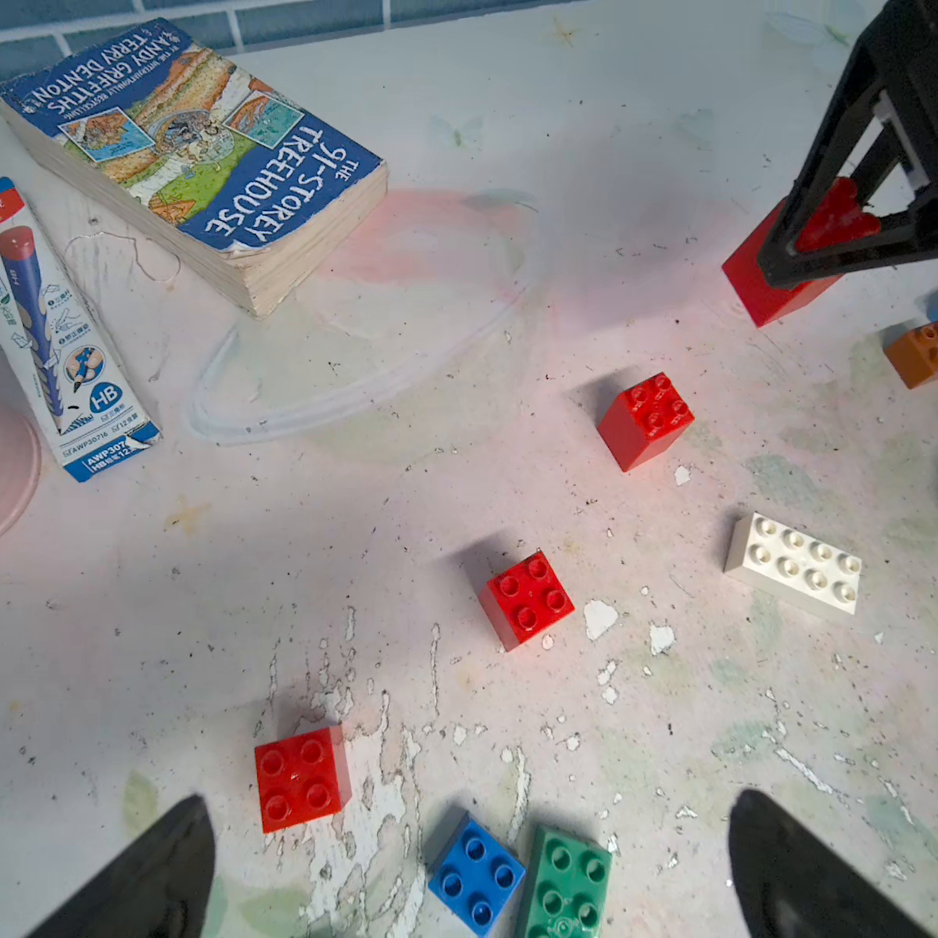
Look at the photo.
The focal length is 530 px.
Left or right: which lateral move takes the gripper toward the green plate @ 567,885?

right

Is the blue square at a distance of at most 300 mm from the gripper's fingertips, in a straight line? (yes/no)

yes

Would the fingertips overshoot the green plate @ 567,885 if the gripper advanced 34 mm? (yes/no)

no

